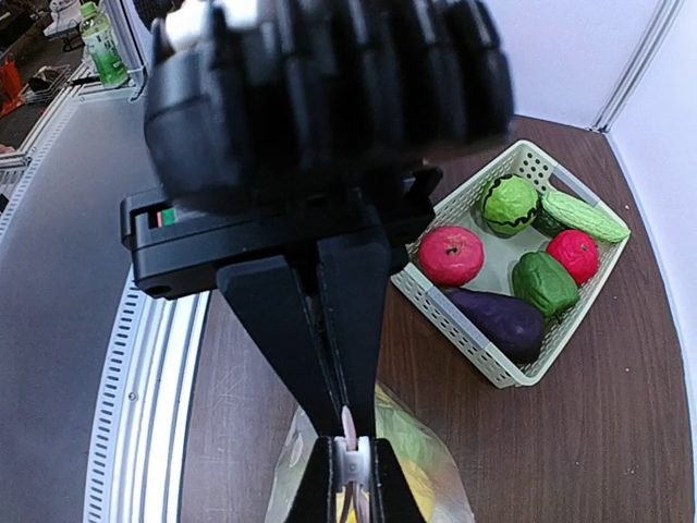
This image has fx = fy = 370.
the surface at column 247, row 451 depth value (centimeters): 34.9
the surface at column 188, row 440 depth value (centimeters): 34.9
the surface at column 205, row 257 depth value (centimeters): 8.9
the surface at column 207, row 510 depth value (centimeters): 31.3
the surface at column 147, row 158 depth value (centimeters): 54.0
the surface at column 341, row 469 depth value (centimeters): 8.6
